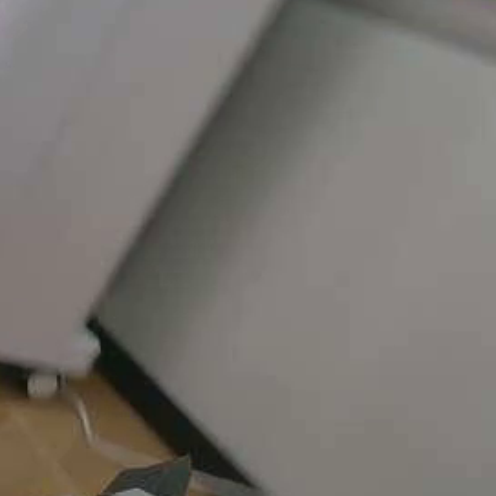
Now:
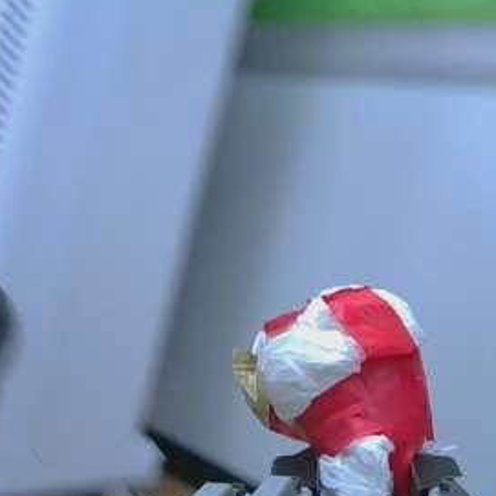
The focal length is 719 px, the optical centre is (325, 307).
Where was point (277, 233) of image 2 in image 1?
[290, 168]
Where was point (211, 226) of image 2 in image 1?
[226, 141]
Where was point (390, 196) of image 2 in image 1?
[418, 165]
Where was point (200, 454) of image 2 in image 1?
[140, 366]
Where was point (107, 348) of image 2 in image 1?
[74, 221]
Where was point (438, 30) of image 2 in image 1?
out of view
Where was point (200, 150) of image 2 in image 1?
[237, 49]
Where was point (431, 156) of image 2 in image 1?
[473, 136]
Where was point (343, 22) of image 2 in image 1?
out of view
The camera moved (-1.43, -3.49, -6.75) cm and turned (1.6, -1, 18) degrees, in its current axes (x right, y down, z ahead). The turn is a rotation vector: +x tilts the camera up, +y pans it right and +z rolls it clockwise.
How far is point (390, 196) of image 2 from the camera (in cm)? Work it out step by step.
In image 1: (418, 165)
Lens distortion: small
Without the rotation = (418, 165) rotated by (-1.6, 1, -18) degrees = (385, 162)
Shift in y = 162 - 196 = -34 px
Pixels from centre = 162 - 307 = -145 px
Depth = (focal length * move down - pixels from centre * move ahead) / shift = (719 * (-3.49) - (-145) * (-6.75)) / (-34) = (-2509.31 - 978.75) / (-34) = -3488.06 / (-34) = 102.6 cm
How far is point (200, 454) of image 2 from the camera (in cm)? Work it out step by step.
In image 1: (140, 366)
Lens distortion: small
Without the rotation = (140, 366) rotated by (-1.6, 1, -18) degrees = (183, 438)
Shift in x = 183 - 200 = -17 px
Pixels from centre = 183 - 325 = -142 px
Depth = (focal length * move right - pixels from centre * move ahead) / shift = (719 * (-1.43) - (-142) * (-6.75)) / (-17) = (-1028.17 - 958.5) / (-17) = -1986.67 / (-17) = 116.9 cm
